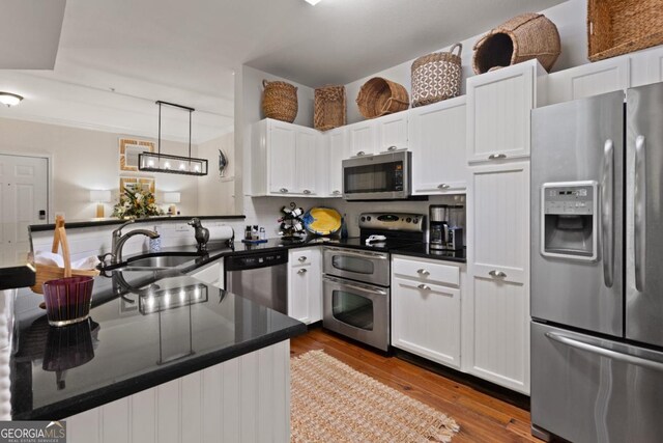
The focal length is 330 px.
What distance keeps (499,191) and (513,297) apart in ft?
2.16

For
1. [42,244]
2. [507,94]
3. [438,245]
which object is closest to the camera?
[42,244]

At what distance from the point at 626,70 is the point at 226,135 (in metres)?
6.00

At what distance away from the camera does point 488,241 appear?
2102 mm

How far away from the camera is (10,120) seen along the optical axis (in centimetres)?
496

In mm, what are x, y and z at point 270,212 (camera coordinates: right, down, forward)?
(-673, -104, 3611)

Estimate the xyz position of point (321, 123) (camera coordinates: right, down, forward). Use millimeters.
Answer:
(-107, -1054, 3520)

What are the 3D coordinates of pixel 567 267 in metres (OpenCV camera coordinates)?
(1.19, 0.23, 1.64)

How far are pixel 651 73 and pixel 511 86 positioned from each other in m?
0.65

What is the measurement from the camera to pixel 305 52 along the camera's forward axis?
10.0 ft

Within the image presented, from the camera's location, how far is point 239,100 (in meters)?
3.32

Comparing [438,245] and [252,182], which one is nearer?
[438,245]

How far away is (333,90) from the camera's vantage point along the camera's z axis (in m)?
3.52

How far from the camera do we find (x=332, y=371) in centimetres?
239

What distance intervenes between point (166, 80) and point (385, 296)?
137 inches

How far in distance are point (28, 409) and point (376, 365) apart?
232cm

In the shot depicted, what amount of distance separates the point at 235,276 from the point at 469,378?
6.24 ft

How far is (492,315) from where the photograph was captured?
209 centimetres

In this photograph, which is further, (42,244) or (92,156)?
(92,156)

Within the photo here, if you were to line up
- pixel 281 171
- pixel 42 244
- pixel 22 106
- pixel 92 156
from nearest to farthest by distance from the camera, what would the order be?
pixel 42 244 < pixel 281 171 < pixel 22 106 < pixel 92 156

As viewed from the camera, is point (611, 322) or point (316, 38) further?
point (316, 38)

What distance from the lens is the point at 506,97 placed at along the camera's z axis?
2.04 m

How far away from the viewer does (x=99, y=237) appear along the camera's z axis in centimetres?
199
